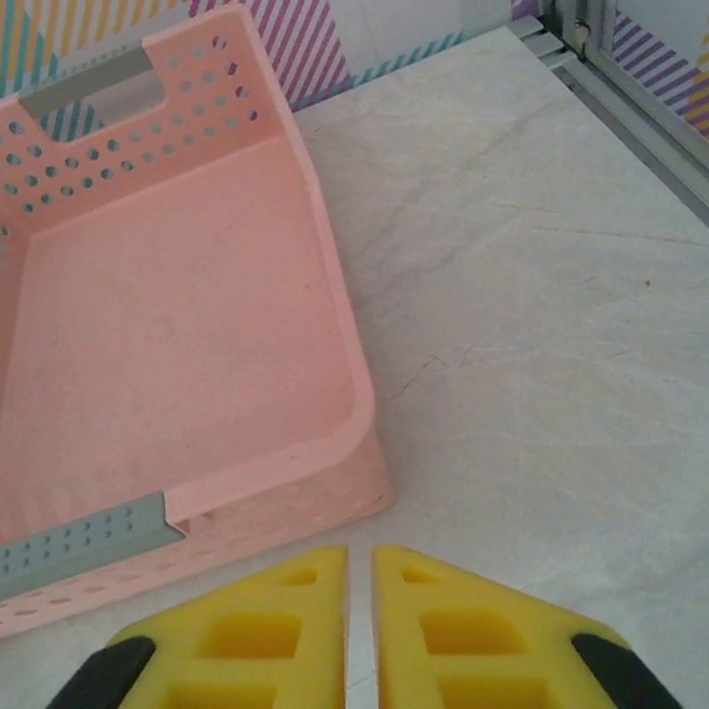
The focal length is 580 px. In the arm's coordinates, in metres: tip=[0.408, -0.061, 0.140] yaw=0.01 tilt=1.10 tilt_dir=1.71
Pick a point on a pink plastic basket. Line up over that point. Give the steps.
Pink plastic basket: at (129, 395)
Going straight down, the gripper lands at: (452, 678)
Gap right in the image ≈ -0.149 m
Gap up in the image ≈ 0.130 m
Image right, in the arm's axes = (cos(yaw), sin(yaw)) = (cos(0.01), sin(0.01)) = (1.000, 0.010)
Image up, in the arm's axes = (-sin(yaw), cos(yaw)) = (-0.010, 1.000)
Move = gap right · image right + gap up · image up = -0.149 · (1.000, 0.010) + 0.130 · (-0.010, 1.000) = (-0.150, 0.129) m
Goal = tip + move = (0.408, -0.061) + (-0.150, 0.129) = (0.258, 0.068) m
Length of the move = √((-0.150)² + 0.129²) = 0.198 m
Lined up before moving (within 0.02 m)? 0.198 ≥ 0.02, so no
